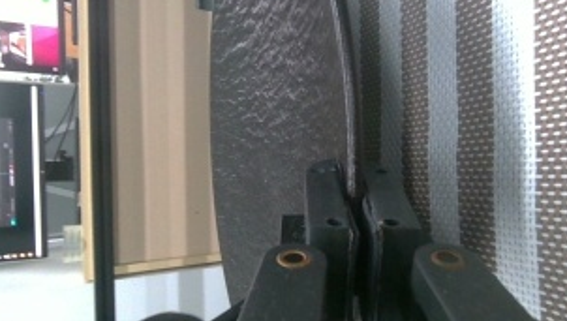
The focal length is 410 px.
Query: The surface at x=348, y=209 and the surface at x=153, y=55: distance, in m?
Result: About 1.28m
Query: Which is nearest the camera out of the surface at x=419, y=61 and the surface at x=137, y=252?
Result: The surface at x=419, y=61
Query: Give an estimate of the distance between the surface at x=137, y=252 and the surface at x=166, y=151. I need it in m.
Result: About 0.31m
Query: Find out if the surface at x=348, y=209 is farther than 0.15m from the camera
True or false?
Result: False
